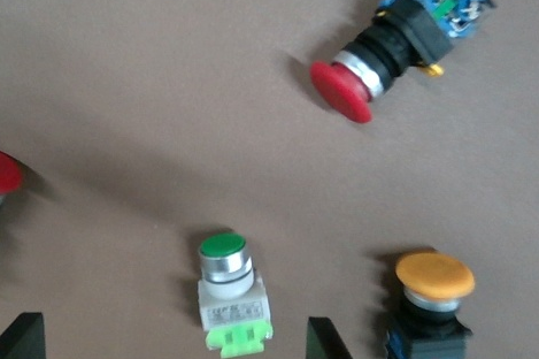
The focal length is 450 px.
If a robot wrongly reported which side of the yellow-capped button at 431,308 the pale-green-bodied button at 233,296 is on, what did it report, right or left? right
If a plan requires the yellow-capped button at 431,308 to be left of the gripper in the camera view, is that requirement met? no
